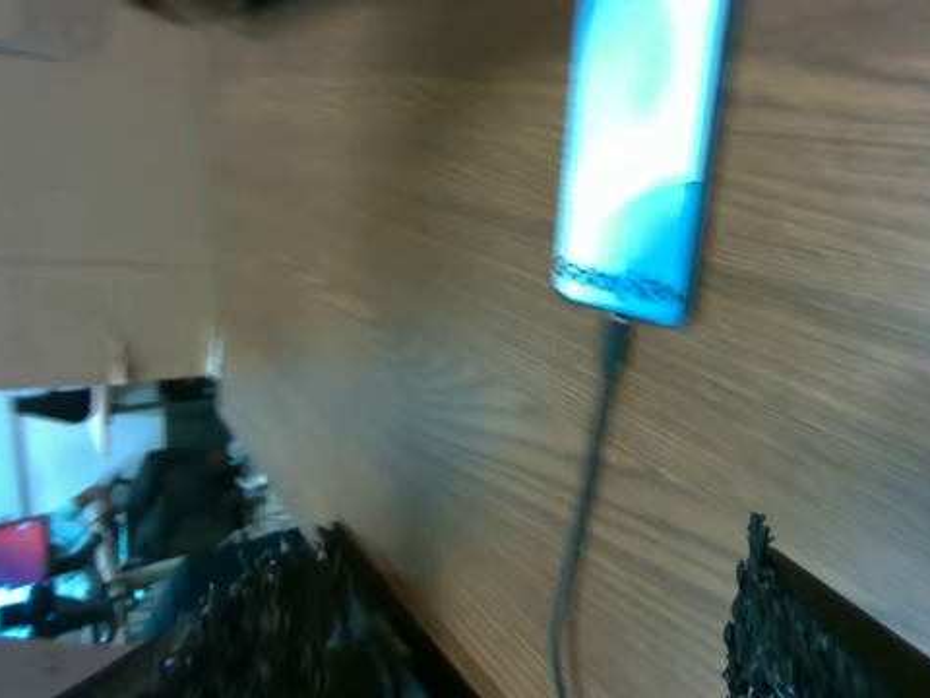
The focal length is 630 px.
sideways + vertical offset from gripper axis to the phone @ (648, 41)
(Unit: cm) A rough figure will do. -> Right: 4 centimeters, up: 8 centimeters
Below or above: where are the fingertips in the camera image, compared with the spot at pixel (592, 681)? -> Above
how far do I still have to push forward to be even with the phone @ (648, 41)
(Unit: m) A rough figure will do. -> 0.20 meters
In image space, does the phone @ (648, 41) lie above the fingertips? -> Yes
